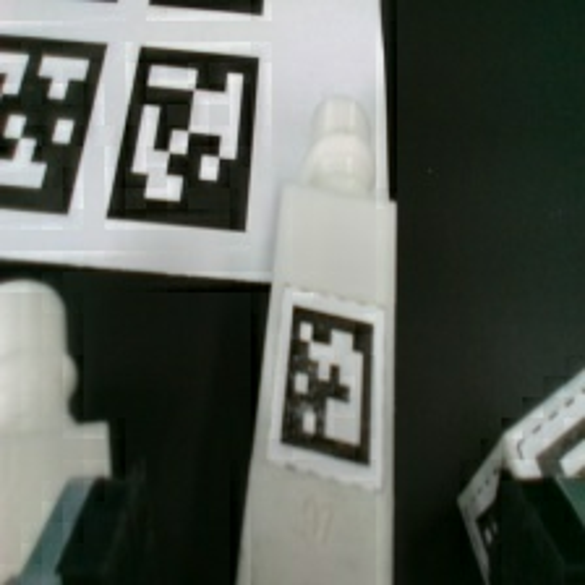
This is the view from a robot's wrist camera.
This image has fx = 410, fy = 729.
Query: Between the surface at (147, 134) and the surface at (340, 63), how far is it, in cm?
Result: Best guess: 7.7 cm.
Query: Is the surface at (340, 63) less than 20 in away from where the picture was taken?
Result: Yep
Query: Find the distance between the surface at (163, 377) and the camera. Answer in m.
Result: Maybe 0.126 m.
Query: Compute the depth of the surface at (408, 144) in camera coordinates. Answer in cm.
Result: 15.6 cm.
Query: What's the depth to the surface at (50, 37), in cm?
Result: Roughly 16.7 cm.
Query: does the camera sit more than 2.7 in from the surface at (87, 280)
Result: Yep
